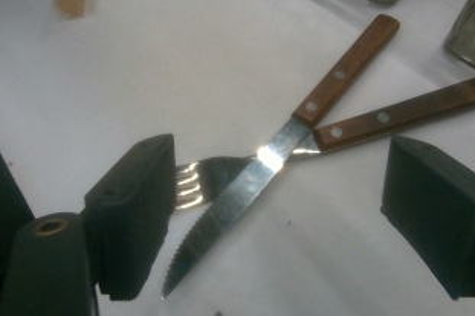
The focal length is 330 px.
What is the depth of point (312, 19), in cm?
22.7
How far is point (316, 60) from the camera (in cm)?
21.0
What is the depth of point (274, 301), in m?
0.147
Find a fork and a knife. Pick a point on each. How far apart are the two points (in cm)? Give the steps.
Fork: at (203, 176), depth ~ 17.7 cm
Knife: at (232, 202), depth ~ 16.4 cm
Offset across the image ~ 2.0 cm
Depth offset = 17.7 - 16.4 = 1.3 cm
Distance = sqrt(offset across the image**2 + depth offset**2) = sqrt(2.0**2 + 1.3**2) = 2.4 cm
